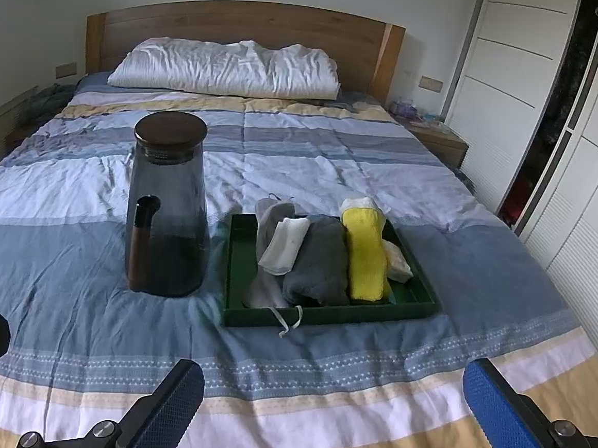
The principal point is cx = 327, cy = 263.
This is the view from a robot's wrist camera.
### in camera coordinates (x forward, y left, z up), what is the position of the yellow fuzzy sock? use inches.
(19.9, -2.2, 2.8)

